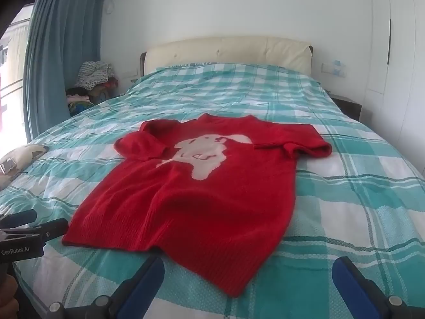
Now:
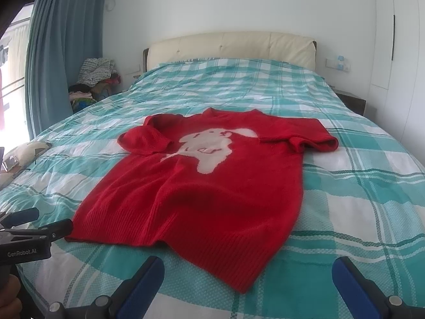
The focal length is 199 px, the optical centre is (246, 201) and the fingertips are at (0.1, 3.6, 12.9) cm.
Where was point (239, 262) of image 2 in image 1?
[232, 267]
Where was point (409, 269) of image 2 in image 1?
[401, 274]
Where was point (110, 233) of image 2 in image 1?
[107, 237]
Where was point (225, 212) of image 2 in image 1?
[218, 218]
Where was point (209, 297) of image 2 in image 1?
[202, 301]
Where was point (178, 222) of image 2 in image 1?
[172, 228]
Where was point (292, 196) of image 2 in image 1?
[285, 202]
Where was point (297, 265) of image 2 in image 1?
[289, 270]
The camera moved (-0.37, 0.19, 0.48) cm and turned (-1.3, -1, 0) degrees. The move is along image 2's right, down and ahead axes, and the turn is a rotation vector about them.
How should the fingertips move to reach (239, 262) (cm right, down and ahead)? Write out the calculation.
Match in image 1: (232, 267)
Lens distortion: small
Without the rotation = (232, 267) rotated by (1.3, 1, 0) degrees = (236, 262)
Shift in x = 236 - 239 = -3 px, too small to triangulate
Depth by eye ≈ 17.4 cm
Right of the camera ≈ -0.6 cm
Down from the camera ≈ 5.6 cm
Offset = (right, down, depth) - fingertips = (-0.6, 5.6, 17.4) - (0.1, 3.6, 12.9) = (-0.7, 2.0, 4.5) cm
Between the fingers? no
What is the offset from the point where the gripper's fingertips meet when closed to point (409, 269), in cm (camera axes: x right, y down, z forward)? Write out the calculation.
Match in image 1: (401, 274)
Lens distortion: too large to triangulate
Depth by eye ≈ 16.1 cm
Right of the camera ≈ 18.8 cm
Down from the camera ≈ 7.9 cm
Offset = (right, down, depth) - fingertips = (18.8, 7.9, 16.1) - (0.1, 3.6, 12.9) = (18.7, 4.3, 3.2) cm
Between the fingers? no
